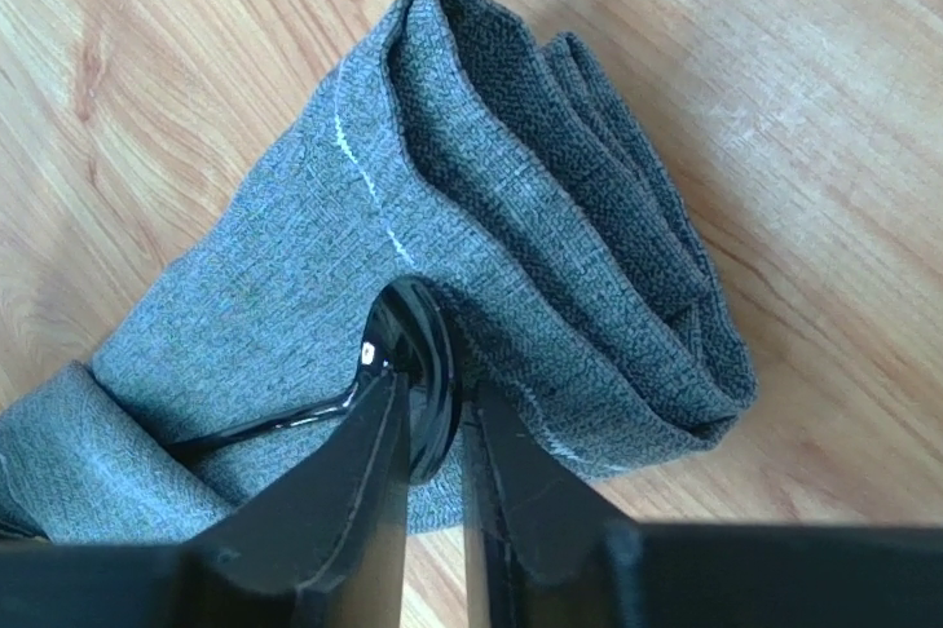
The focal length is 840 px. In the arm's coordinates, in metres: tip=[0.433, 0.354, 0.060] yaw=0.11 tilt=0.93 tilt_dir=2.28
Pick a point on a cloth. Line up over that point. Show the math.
Cloth: at (550, 225)
Where the gripper would land: (429, 394)
Gap right in the image ≈ 0.021 m
Gap up in the image ≈ 0.030 m
Image right, in the arm's axes = (cos(yaw), sin(yaw)) = (cos(0.11), sin(0.11)) = (0.994, 0.110)
Image up, in the arm's axes = (-sin(yaw), cos(yaw)) = (-0.110, 0.994)
Move = gap right * image right + gap up * image up = 0.021 * (0.994, 0.110) + 0.030 * (-0.110, 0.994) = (0.018, 0.032) m
New position = tip + move = (0.433, 0.354) + (0.018, 0.032) = (0.451, 0.386) m
Length of the move = sqrt(0.018^2 + 0.032^2) = 0.037 m
Lined up already (within 0.02 m)? 0.037 >= 0.02, so no
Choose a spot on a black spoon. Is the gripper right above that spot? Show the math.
Black spoon: at (267, 428)
Where the gripper would land: (429, 394)
Gap right in the image ≈ -0.070 m
Gap up in the image ≈ -0.026 m
Image right, in the arm's axes = (cos(yaw), sin(yaw)) = (cos(0.11), sin(0.11)) = (0.994, 0.110)
Image up, in the arm's axes = (-sin(yaw), cos(yaw)) = (-0.110, 0.994)
Move = gap right * image right + gap up * image up = -0.070 * (0.994, 0.110) + (-0.026) * (-0.110, 0.994) = (-0.067, -0.034) m
New position = tip + move = (0.433, 0.354) + (-0.067, -0.034) = (0.366, 0.320) m
Length of the move = sqrt((-0.067)^2 + (-0.034)^2) = 0.075 m
Lined up (within 0.02 m)? 0.075 >= 0.02, so no
